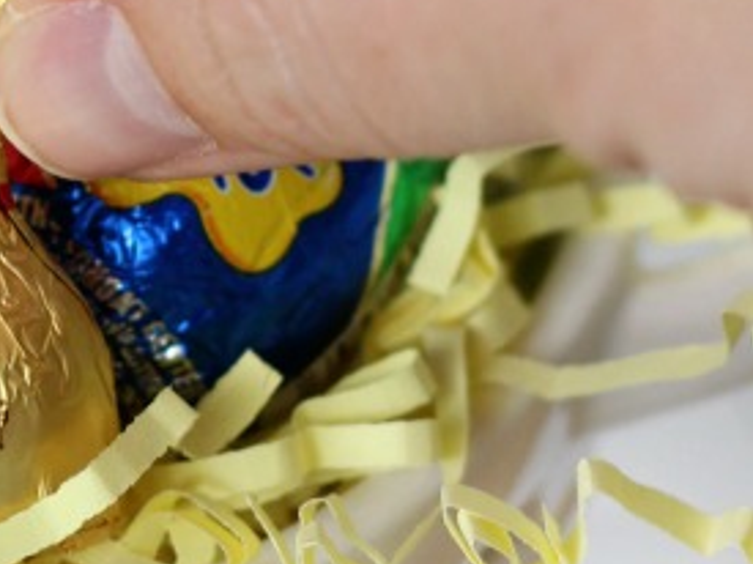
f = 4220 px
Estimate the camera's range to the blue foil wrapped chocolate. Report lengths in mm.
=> approximately 350 millimeters
